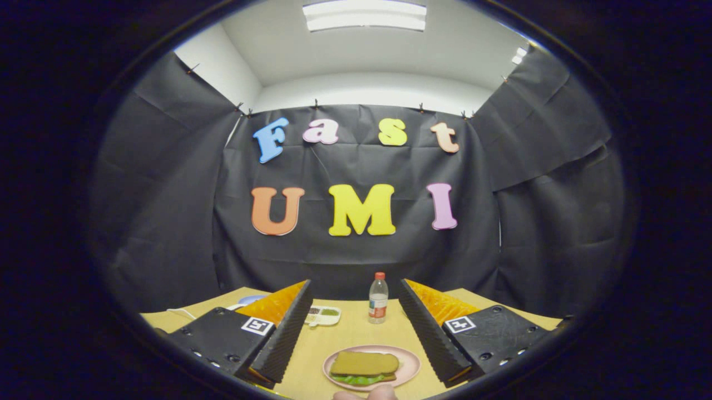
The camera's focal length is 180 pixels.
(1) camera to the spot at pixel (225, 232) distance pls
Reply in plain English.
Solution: Roughly 0.794 m from the viewpoint.
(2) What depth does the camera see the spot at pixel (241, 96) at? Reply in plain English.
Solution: I'd estimate 1.205 m.
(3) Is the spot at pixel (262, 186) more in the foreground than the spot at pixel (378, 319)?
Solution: no
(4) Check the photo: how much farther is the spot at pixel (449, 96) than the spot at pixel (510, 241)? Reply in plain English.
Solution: Around 0.488 m, I think.
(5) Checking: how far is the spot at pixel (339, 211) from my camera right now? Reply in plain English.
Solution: Somewhere near 0.958 m.
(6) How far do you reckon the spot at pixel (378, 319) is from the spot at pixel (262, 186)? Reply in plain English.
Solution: My estimate is 0.979 m.
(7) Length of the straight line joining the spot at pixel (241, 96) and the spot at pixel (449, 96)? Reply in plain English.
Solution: They're about 2.146 m apart.
